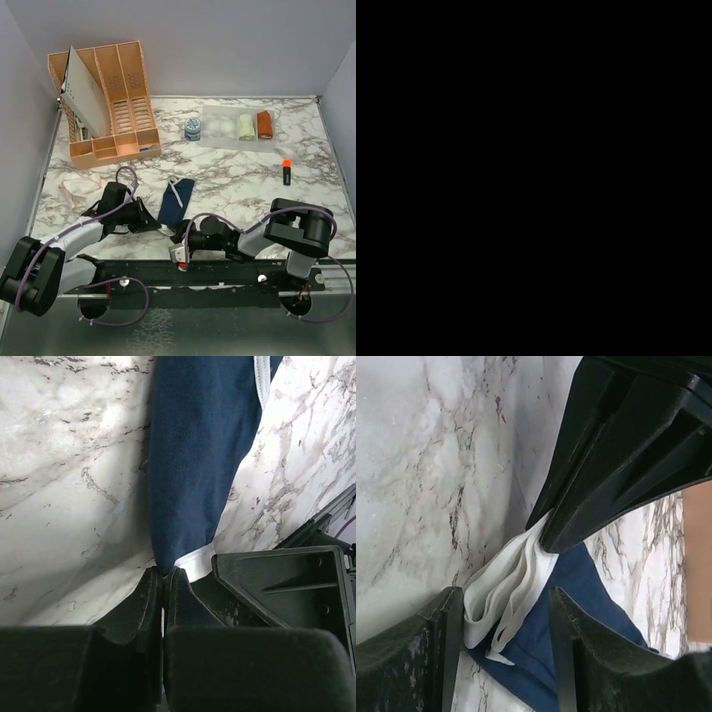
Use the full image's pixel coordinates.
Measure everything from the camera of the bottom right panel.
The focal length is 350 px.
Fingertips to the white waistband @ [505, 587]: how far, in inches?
0.2 inches
